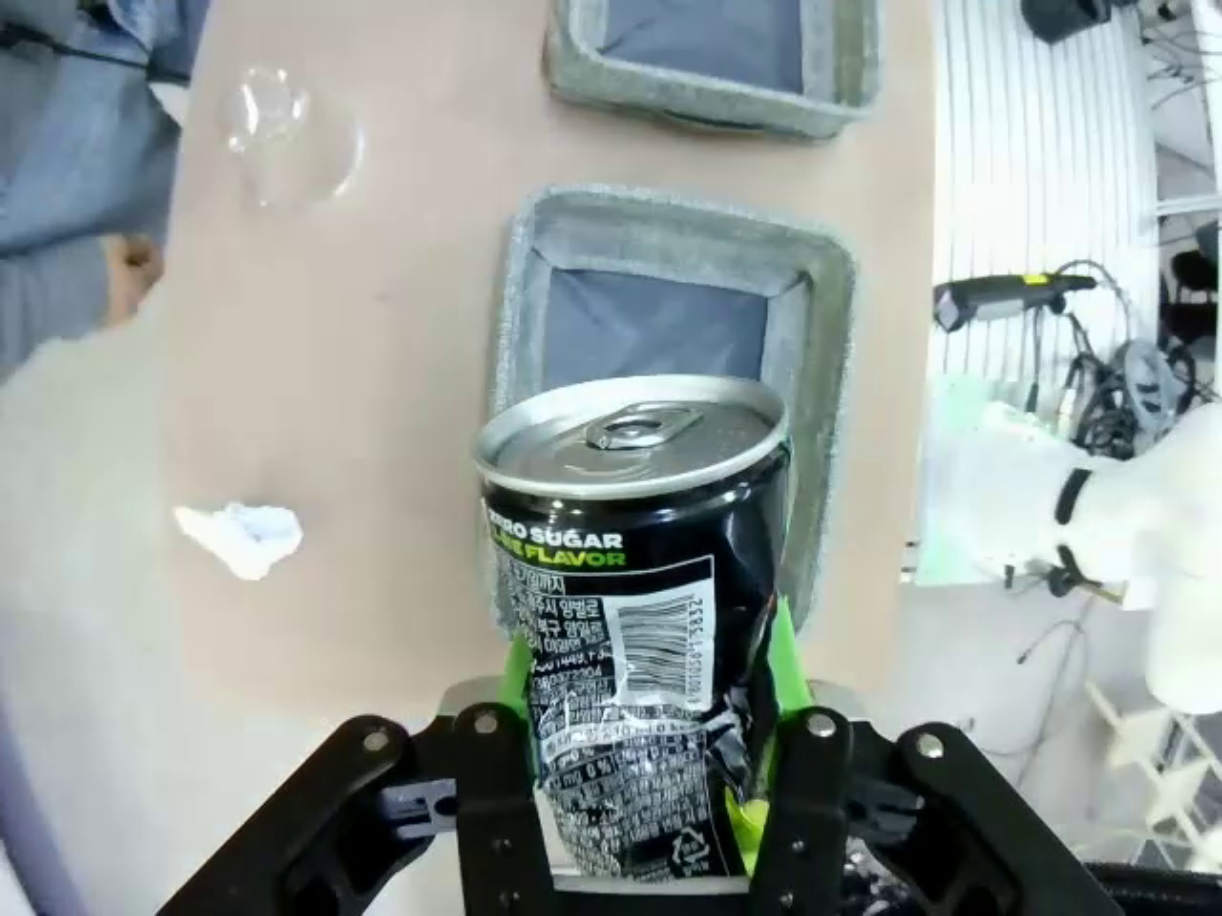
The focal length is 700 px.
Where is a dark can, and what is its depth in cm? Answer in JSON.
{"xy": [638, 495], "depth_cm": 9.7}
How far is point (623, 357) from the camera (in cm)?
48.1
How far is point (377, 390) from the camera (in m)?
0.456
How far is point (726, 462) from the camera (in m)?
0.101
